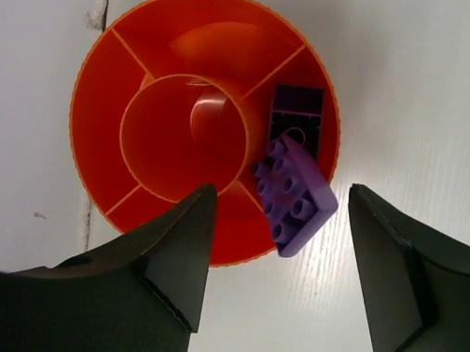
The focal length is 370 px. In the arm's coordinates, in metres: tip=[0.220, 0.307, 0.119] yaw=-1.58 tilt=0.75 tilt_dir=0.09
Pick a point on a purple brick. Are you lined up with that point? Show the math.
Purple brick: pixel (297, 196)
Spot straight below the gripper: (287, 178)
Offset right in the picture ≈ 0.005 m
Offset up in the picture ≈ -0.007 m
Picture right, in the arm's axes = (cos(yaw), sin(yaw)) = (cos(-1.58), sin(-1.58)) = (-0.009, -1.000)
Picture up, in the arm's axes = (-sin(yaw), cos(yaw)) = (1.000, -0.009)
Move = offset right × picture right + offset up × picture up = 0.005 × (-0.009, -1.000) + (-0.007) × (1.000, -0.009) = (-0.007, -0.005) m
New position = tip + move = (0.220, 0.307) + (-0.007, -0.005) = (0.213, 0.302) m
Length of the move = √((-0.007)² + (-0.005)²) = 0.009 m
Lined up (within 0.02 m)? 0.009 < 0.02, so yes
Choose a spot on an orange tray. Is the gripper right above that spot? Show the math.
Orange tray: pixel (176, 82)
Spot straight below the gripper: (287, 178)
Offset right in the picture ≈ -0.056 m
Offset up in the picture ≈ 0.046 m
Picture right, in the arm's axes = (cos(yaw), sin(yaw)) = (cos(-1.58), sin(-1.58)) = (-0.009, -1.000)
Picture up, in the arm's axes = (-sin(yaw), cos(yaw)) = (1.000, -0.009)
Move = offset right × picture right + offset up × picture up = -0.056 × (-0.009, -1.000) + 0.046 × (1.000, -0.009) = (0.047, 0.056) m
New position = tip + move = (0.220, 0.307) + (0.047, 0.056) = (0.267, 0.363) m
Length of the move = √(0.047² + 0.056²) = 0.073 m
Lined up (within 0.02 m)? 0.073 ≥ 0.02, so no
